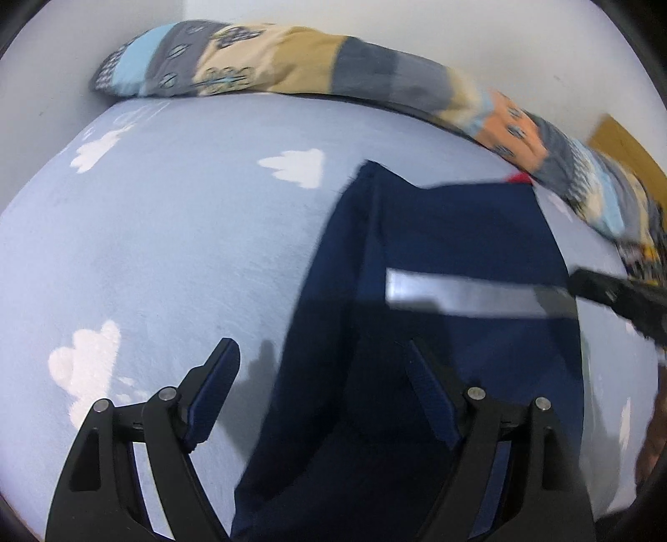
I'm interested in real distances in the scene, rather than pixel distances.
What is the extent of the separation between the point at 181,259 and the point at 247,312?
0.075 metres

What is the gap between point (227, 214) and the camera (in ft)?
0.725

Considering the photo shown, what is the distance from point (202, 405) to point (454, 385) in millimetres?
82

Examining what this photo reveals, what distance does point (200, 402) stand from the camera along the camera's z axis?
0.067m

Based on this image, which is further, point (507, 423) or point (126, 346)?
point (126, 346)

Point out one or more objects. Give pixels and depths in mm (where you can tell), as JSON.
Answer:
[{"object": "pale blue cloud-printed bedsheet", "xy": [175, 234], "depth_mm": 203}, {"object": "silver reflective strip", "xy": [467, 292]}, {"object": "folded navy blue garment", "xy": [438, 259]}]

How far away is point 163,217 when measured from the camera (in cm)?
21.2

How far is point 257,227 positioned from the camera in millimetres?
217

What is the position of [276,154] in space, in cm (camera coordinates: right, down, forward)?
(-5.3, -14.1, 28.4)

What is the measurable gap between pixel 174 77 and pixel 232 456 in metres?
0.602

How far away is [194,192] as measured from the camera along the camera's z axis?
234 millimetres

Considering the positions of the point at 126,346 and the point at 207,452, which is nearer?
the point at 207,452

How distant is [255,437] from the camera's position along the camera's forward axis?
12.9 cm

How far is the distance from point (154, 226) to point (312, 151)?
0.671 ft

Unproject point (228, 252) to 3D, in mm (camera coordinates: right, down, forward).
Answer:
(-75, -16, 199)

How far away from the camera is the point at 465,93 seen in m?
0.342

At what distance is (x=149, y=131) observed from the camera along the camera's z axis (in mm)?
308
